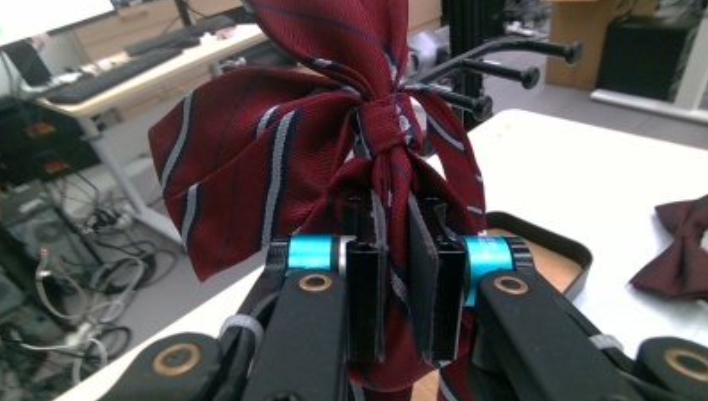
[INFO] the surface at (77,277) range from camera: 1.375 meters
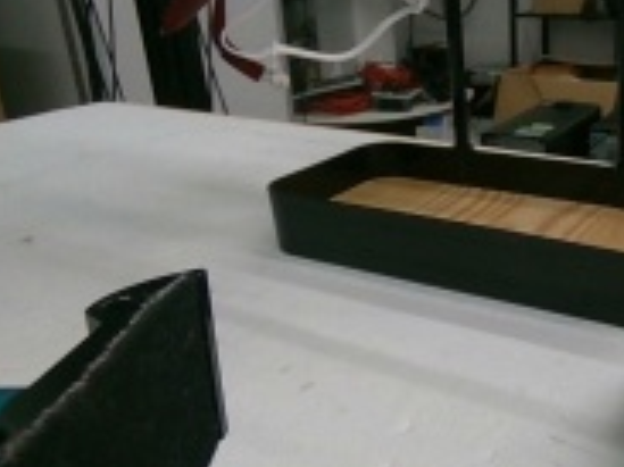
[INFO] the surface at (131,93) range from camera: 1.644 meters
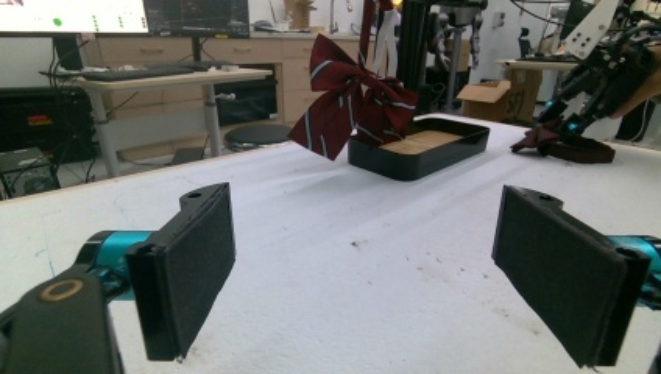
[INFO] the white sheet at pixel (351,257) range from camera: 0.232 meters
